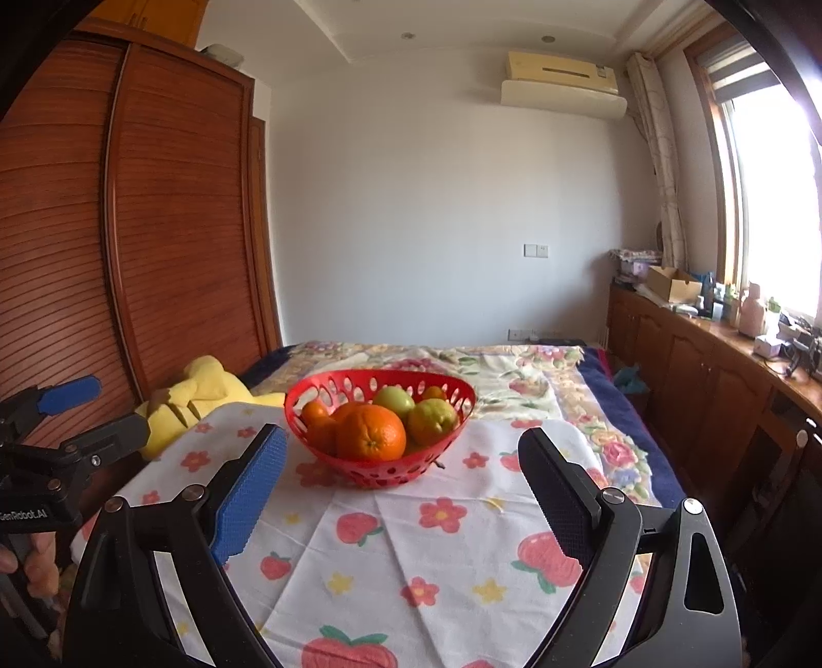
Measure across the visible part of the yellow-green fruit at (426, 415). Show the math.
Real size ≈ 5.0 cm
Edge pixels: (418, 402), (442, 439)
Size in pixels = √((442 - 418)² + (439 - 402)²) = 44 px
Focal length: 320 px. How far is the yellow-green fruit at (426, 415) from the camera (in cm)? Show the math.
Distance from the camera = focal length × real size / size in pixels = 320 × 5.0 / 44 = 36.4 cm
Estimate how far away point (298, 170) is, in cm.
200.9
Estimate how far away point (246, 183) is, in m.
1.135
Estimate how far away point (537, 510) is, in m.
0.305
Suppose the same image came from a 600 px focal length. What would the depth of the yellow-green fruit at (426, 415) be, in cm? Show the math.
Distance from the camera = focal length × real size / size in pixels = 600 × 5.0 / 44 = 68.2 cm
